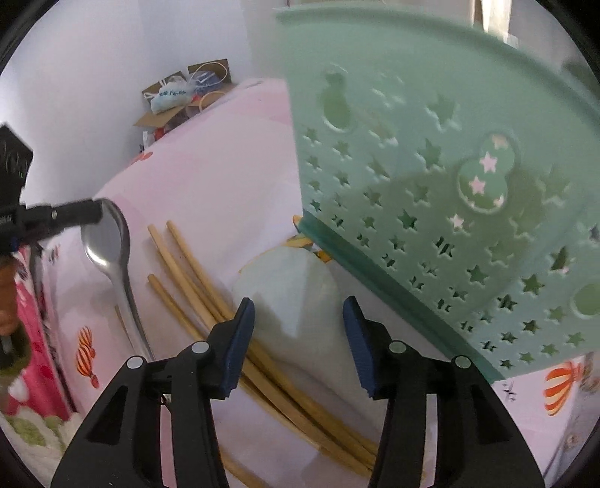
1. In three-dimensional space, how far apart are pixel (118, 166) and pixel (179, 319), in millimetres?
Looks like 1313 mm.
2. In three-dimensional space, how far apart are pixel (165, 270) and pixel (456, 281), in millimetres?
Looks like 197 mm.
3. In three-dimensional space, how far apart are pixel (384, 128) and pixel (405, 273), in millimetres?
Looks like 72 mm.
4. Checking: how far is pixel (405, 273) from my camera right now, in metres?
Its depth is about 0.109 m.
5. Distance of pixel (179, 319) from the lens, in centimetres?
14.1 cm.
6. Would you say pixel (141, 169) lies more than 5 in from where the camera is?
Yes.
